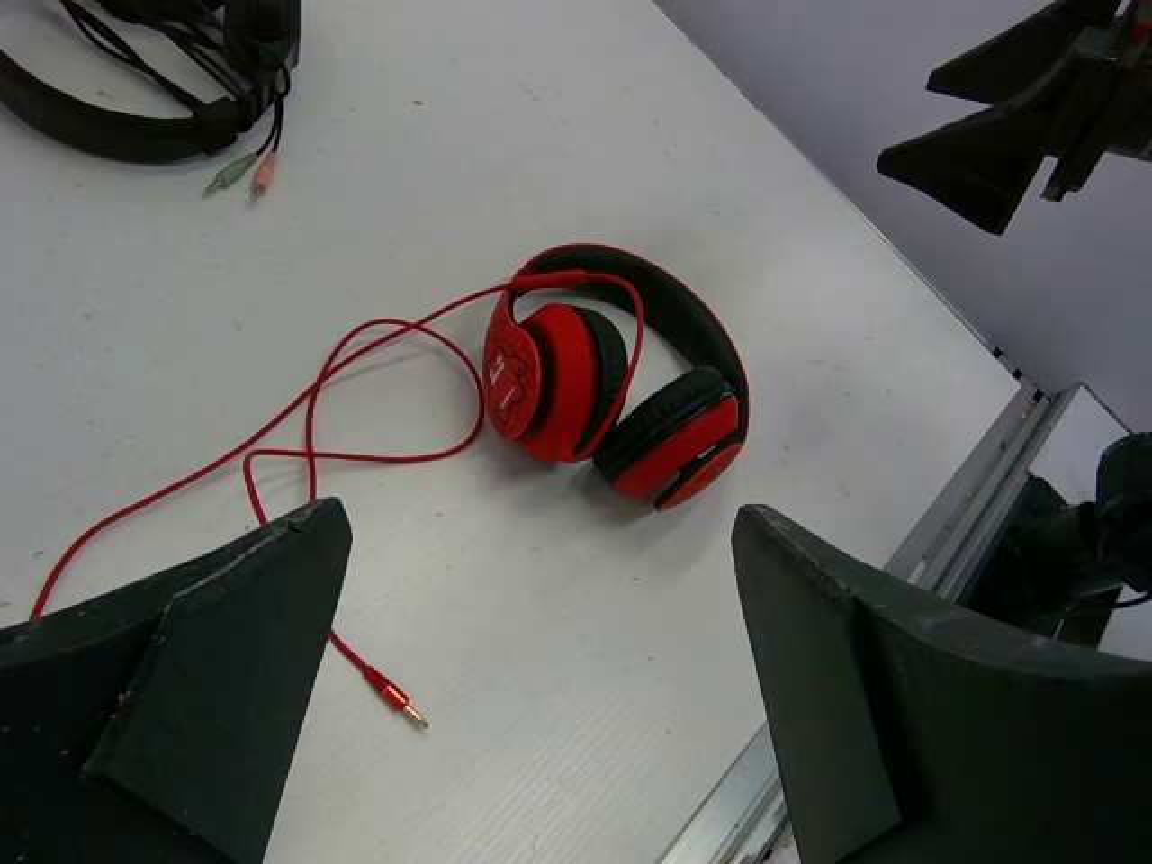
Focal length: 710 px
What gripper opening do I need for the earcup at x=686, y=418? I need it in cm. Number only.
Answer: 4.0
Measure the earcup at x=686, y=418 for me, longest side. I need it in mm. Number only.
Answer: 83
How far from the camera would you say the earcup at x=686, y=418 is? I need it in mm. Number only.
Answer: 371
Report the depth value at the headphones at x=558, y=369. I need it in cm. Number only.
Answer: 36.0
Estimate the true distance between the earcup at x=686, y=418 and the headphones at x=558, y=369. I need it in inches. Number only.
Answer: 2.8
